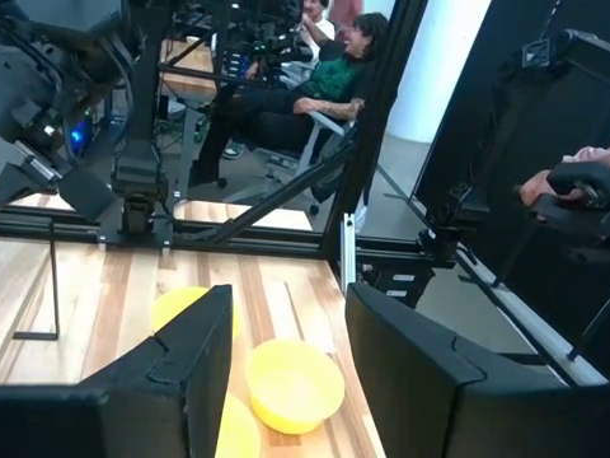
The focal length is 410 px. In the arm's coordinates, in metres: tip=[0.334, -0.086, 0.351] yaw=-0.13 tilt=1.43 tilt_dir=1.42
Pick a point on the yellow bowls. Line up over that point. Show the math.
Yellow bowls: at (291, 383)
Going straight down, the gripper lands: below the picture
Offset right in the picture ≈ 0.082 m
Offset up in the picture ≈ 0.283 m
Picture right, in the arm's axes = (cos(yaw), sin(yaw)) = (cos(-0.13), sin(-0.13)) = (0.992, -0.130)
Picture up, in the arm's axes = (-sin(yaw), cos(yaw)) = (0.130, 0.992)
Move = offset right * picture right + offset up * picture up = 0.082 * (0.992, -0.130) + 0.283 * (0.130, 0.992) = (0.118, 0.270) m
New position = tip + move = (0.334, -0.086) + (0.118, 0.270) = (0.452, 0.184) m
Length of the move = sqrt(0.118^2 + 0.270^2) = 0.295 m
Lined up before moving (within 0.02 m)? 0.295 >= 0.02, so no
